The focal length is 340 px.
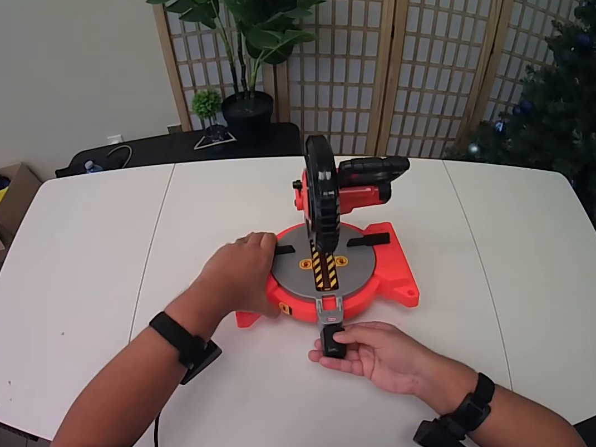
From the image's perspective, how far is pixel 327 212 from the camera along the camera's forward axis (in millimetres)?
356

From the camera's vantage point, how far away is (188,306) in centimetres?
35.3

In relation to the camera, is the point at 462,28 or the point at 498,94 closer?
the point at 462,28

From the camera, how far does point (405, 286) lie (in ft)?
1.498

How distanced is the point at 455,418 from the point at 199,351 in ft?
0.993

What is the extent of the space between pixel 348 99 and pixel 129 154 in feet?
2.891

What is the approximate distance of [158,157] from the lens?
1159 mm

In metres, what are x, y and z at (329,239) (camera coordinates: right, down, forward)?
(0.035, 0.018, 0.377)

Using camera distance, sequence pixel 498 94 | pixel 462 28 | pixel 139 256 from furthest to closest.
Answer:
pixel 498 94, pixel 462 28, pixel 139 256

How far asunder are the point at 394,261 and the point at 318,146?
0.213m

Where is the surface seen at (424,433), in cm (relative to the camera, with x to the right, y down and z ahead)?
(14.6, 23.1, 31.1)

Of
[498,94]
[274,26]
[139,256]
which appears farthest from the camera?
[498,94]

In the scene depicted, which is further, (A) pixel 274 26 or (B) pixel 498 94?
(B) pixel 498 94

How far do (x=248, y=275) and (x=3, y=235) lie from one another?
5.233ft

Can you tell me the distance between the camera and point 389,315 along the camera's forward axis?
1.601 ft

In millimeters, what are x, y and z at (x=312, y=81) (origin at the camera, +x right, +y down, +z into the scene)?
(56, -535, 1211)

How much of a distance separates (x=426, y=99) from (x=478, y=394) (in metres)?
1.208

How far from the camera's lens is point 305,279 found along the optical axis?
0.460 m

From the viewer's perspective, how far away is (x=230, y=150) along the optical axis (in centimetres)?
115.5

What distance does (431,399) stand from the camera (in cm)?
32.8

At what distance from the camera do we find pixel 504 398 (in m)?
0.293

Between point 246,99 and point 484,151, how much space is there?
0.883m
